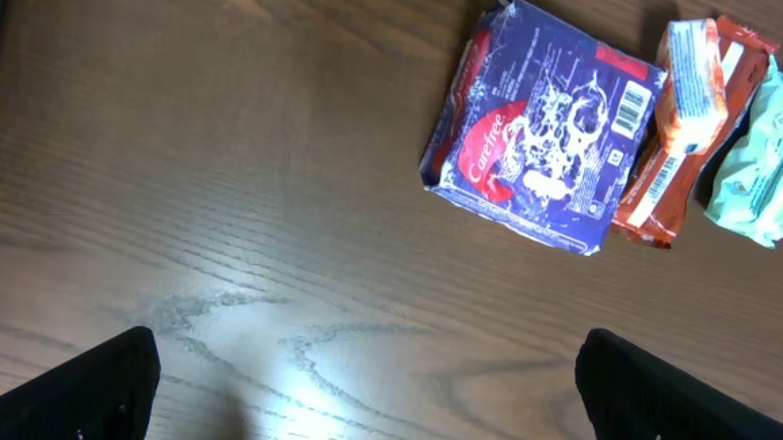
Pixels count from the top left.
> From the tips of the fingers, how far forward along the approach axis is the purple packet? Report lengths in centimeters. A rough figure will do.
about 17 centimetres
> Looking at the image, how far left or right of the fingertips is the purple packet? Report lengths in centimeters. A rough figure will do.
10 centimetres right
